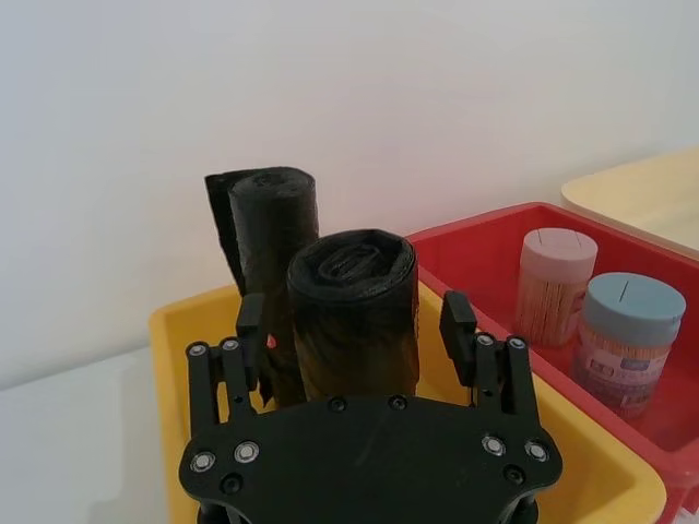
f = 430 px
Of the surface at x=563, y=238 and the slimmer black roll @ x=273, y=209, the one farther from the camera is the surface at x=563, y=238.
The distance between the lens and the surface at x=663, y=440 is 255 mm.
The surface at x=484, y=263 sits 408 mm from the camera.
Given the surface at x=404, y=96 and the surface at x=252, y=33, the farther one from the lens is the surface at x=404, y=96.
